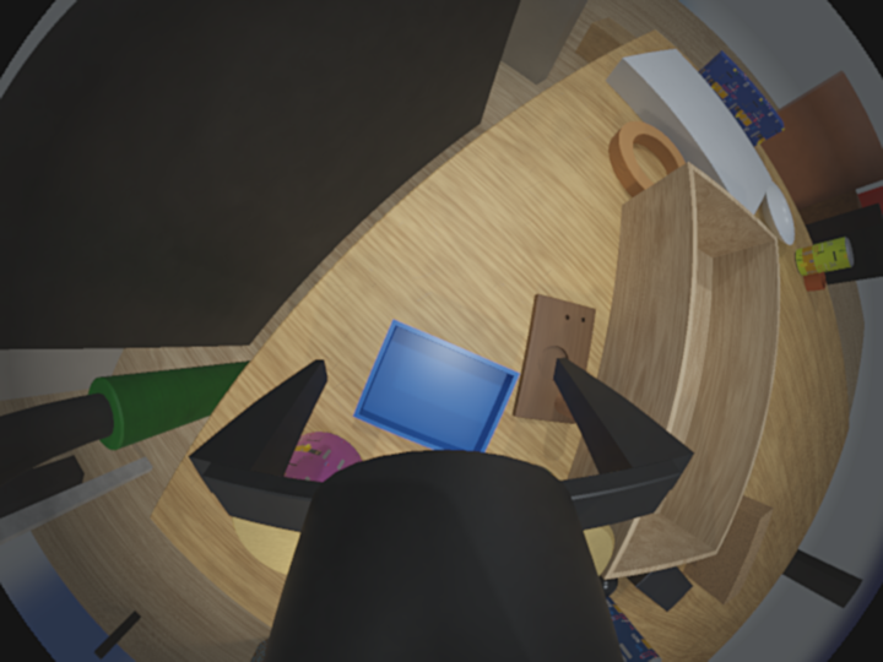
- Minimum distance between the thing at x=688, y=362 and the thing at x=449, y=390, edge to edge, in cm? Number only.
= 8.7
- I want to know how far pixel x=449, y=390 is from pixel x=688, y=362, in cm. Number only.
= 27.1
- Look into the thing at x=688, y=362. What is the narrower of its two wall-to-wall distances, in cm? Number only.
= 14.8
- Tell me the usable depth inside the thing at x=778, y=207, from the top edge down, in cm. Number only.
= 3.0
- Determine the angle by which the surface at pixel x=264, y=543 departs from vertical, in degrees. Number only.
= 90
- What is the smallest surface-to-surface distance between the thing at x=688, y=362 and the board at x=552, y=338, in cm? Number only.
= 1.6
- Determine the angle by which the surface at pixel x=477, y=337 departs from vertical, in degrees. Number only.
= 90
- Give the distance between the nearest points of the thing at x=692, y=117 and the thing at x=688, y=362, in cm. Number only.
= 4.3
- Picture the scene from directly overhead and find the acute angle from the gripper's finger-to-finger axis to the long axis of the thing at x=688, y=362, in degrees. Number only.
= 75
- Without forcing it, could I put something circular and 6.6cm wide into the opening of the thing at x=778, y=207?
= Yep
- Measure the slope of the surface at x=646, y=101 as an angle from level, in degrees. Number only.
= 90
